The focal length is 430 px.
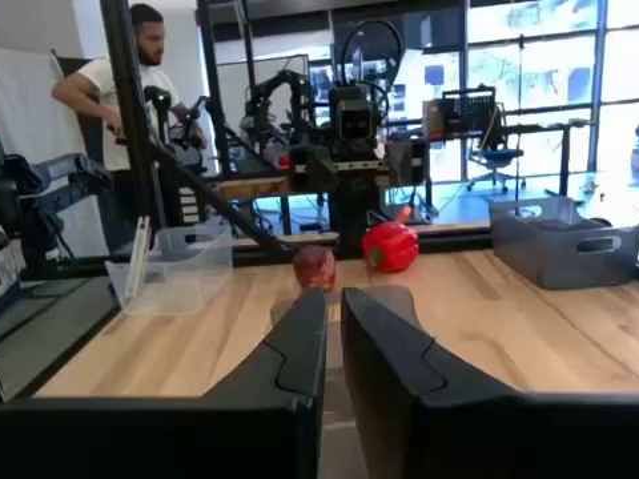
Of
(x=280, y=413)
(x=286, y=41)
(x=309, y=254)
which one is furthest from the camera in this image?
(x=286, y=41)

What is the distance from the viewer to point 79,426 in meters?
0.035

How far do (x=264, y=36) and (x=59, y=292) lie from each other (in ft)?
8.655

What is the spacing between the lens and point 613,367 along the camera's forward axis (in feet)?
1.362

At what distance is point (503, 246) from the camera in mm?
705

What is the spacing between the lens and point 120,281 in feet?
2.051

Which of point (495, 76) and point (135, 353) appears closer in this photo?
point (135, 353)

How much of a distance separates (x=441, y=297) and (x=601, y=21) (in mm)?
4756

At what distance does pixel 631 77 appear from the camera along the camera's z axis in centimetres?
419.7

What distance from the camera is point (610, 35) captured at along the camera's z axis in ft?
13.552

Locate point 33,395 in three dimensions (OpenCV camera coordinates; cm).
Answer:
(-29.9, 16.4, 43.7)

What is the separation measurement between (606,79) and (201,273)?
4.898 meters

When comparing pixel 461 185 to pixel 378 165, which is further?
pixel 461 185

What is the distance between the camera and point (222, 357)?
486 millimetres

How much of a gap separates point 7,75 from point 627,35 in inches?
207.40

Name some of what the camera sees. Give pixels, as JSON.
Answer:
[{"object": "person", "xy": [149, 39]}]

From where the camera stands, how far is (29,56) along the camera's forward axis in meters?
3.186

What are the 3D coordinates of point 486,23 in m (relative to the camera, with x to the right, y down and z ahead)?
(1.597, -2.072, 4.188)
